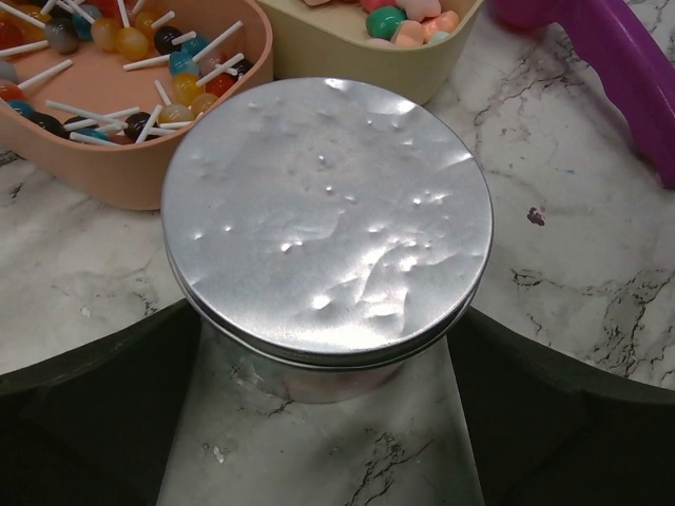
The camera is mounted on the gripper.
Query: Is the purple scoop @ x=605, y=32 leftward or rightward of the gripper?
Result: Right.
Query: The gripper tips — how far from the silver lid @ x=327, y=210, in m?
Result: Approximately 0.06 metres.
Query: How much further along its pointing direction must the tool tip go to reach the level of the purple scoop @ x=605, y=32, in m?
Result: Approximately 0.14 metres.
